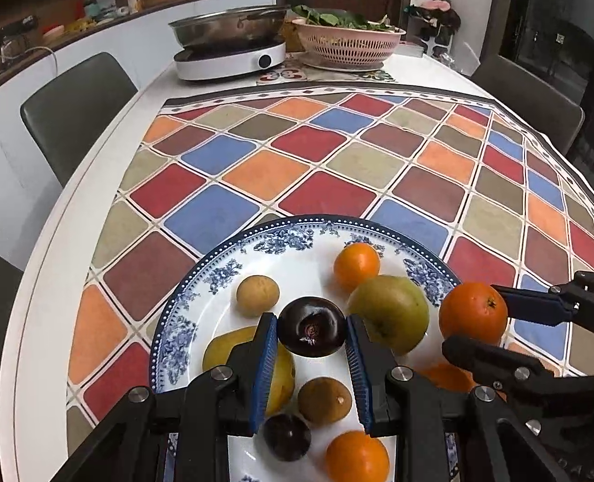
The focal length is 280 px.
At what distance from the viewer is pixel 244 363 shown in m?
0.084

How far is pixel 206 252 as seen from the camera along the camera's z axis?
0.218m

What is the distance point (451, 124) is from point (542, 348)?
0.355 m

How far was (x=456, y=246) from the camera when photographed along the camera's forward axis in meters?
0.216

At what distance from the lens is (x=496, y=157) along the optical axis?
31.6cm

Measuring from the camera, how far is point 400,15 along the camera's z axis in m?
1.469

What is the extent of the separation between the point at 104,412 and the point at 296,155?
29.9 centimetres

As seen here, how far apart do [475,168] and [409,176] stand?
10.6cm

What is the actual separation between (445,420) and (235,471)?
11.7 centimetres

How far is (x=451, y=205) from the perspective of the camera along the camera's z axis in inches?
9.74

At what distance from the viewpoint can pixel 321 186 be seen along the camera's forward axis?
10.43 inches

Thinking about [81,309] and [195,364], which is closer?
[195,364]

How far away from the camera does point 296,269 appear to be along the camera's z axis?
199 mm

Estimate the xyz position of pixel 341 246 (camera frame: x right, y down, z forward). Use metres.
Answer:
(0.033, 0.004, 0.206)

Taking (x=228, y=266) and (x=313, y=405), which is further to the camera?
(x=228, y=266)

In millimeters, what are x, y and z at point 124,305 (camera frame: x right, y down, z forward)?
(-136, 49, 186)

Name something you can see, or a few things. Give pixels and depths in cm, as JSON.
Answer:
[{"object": "multicoloured checked tablecloth", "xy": [314, 159], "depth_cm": 29.4}, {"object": "plate", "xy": [205, 301], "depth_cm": 17.9}, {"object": "dark purple plum", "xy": [312, 327], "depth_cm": 10.9}]

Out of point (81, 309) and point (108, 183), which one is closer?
point (81, 309)
